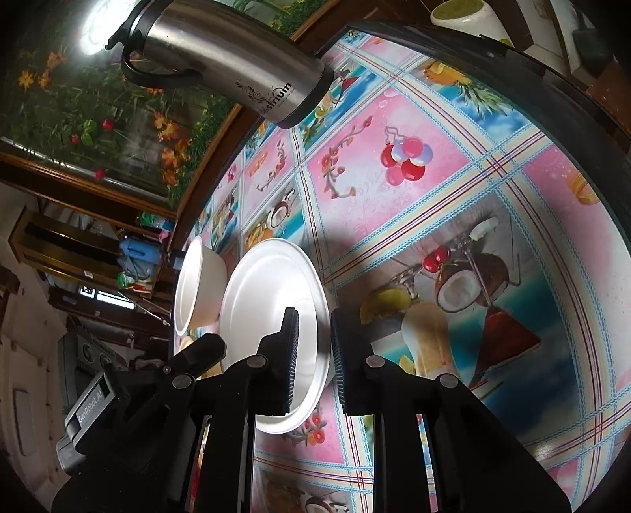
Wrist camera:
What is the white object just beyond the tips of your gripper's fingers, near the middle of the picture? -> A white bowl
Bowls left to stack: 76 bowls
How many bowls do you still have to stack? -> 76 bowls
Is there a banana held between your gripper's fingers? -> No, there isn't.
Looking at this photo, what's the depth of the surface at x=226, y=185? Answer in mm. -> 479 millimeters
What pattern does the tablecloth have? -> It has a patchwork of squares showing fruit and drinks, separated by striped plaid bands.
